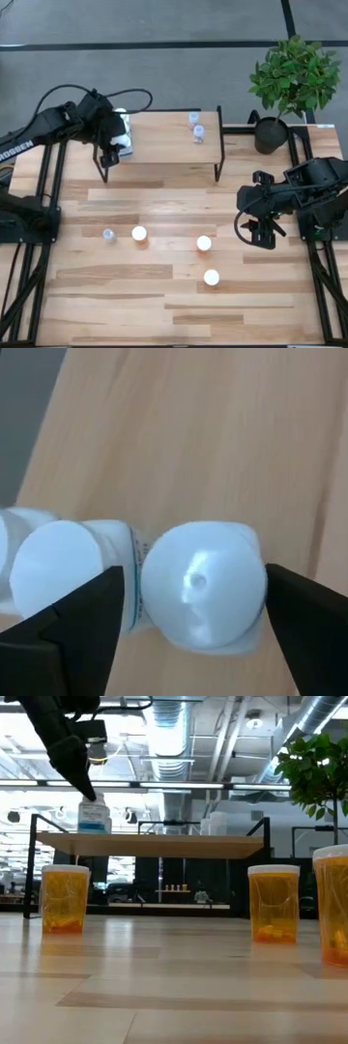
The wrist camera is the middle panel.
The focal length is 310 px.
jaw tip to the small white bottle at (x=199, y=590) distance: 0.018 metres
